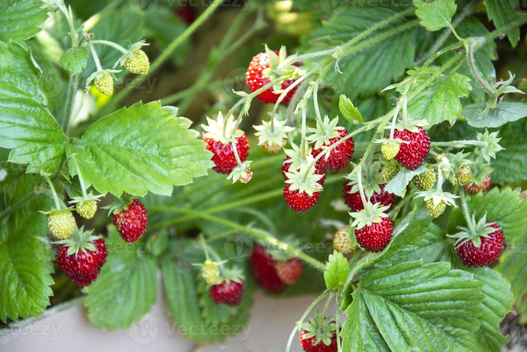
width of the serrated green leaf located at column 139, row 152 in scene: 3.0 centimeters
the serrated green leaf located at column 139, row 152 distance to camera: 23.2 centimeters
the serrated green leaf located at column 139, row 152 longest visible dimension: 4.5 centimeters
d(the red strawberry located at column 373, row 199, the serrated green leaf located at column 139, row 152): 7.6 centimeters
